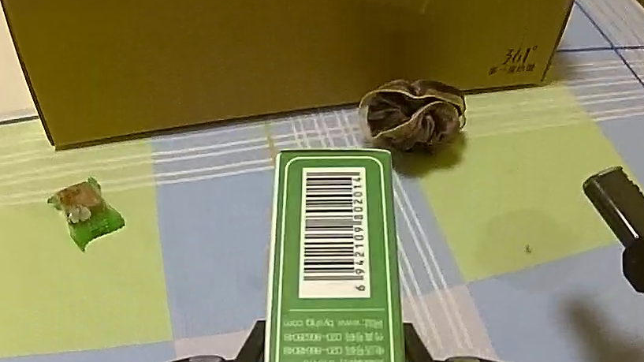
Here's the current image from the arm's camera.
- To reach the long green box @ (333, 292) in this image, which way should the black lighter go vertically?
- down
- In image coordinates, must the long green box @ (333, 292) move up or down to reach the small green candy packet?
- up
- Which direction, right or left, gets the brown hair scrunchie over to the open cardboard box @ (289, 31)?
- left
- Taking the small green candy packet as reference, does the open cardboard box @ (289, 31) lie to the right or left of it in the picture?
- right
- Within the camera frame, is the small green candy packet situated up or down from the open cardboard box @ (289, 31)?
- down
